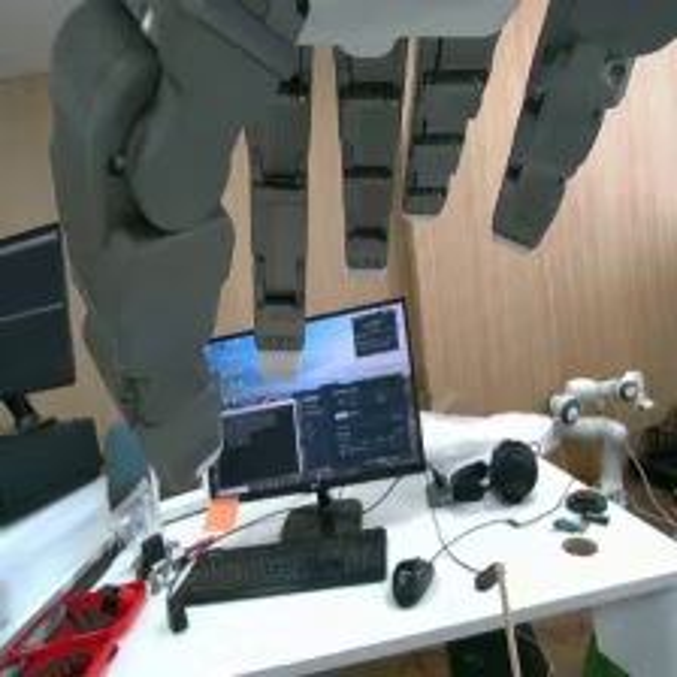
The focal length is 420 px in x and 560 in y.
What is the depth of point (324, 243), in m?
2.793
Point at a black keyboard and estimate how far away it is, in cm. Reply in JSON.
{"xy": [285, 566], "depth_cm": 86.7}
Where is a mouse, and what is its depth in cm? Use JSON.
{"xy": [412, 578], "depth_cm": 72.5}
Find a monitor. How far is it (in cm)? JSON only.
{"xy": [37, 343], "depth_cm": 108.1}
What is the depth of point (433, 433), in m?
1.097
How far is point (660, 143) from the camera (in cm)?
271.4
